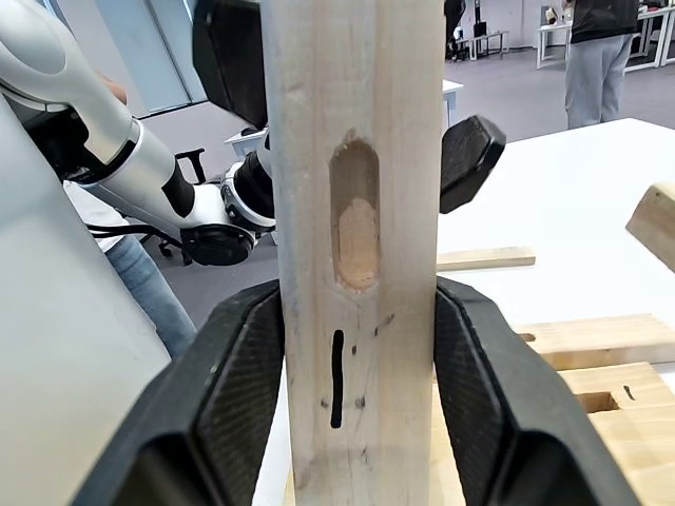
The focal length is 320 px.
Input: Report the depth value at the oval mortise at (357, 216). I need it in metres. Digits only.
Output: 0.072
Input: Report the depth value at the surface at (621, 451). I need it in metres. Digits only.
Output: 0.168
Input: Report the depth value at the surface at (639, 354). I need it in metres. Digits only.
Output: 0.224
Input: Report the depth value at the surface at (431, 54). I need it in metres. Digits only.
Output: 0.072
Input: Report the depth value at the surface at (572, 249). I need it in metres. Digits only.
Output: 0.369
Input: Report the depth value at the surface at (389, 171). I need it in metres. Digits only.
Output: 0.070
